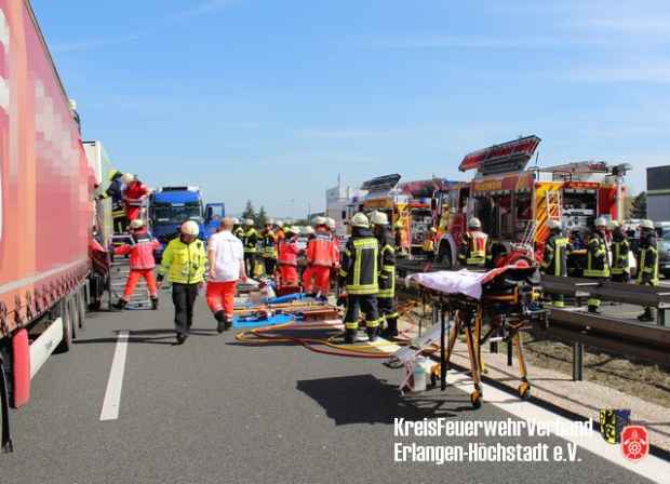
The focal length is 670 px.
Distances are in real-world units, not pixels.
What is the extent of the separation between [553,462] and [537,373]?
2433mm

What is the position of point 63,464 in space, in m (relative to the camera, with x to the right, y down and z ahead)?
(-1.87, 1.53, 4.58)

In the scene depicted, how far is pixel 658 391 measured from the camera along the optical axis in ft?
22.1

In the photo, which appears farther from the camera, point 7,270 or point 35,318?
point 35,318

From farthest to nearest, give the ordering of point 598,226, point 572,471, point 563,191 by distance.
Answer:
point 563,191
point 598,226
point 572,471

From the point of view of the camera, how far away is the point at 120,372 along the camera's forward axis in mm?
7430

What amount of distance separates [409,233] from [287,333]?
638 inches

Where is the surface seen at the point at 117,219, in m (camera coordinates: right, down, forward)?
(-5.74, -0.58, 17.53)

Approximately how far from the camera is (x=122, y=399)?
623 centimetres

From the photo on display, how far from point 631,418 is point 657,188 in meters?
57.5

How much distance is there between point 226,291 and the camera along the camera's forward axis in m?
10.0

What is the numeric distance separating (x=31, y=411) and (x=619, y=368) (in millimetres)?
6248

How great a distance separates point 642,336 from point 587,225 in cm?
1133

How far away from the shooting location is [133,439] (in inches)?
199

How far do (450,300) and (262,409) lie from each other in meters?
1.92

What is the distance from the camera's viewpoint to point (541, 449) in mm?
4688

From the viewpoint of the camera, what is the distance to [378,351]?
824 centimetres

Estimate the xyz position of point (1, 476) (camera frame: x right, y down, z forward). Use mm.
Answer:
(-2190, 1544, 4371)

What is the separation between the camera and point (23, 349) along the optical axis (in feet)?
16.0

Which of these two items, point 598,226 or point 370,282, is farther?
point 598,226

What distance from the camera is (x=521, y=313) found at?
5566 millimetres

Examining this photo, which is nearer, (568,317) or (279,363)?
(568,317)

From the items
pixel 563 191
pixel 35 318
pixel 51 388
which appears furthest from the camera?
pixel 563 191
